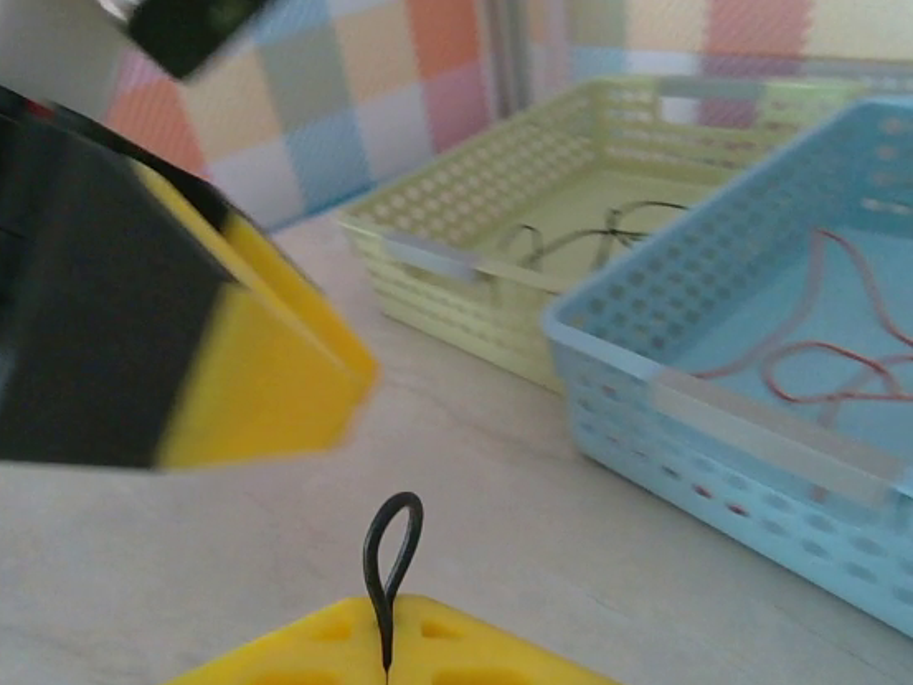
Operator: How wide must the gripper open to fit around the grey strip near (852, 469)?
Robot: ~0.6 inches
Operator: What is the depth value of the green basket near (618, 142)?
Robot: ~21.9 inches
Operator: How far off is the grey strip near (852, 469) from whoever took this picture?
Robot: ~7.4 inches
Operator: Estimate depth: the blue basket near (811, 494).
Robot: ~8.5 inches
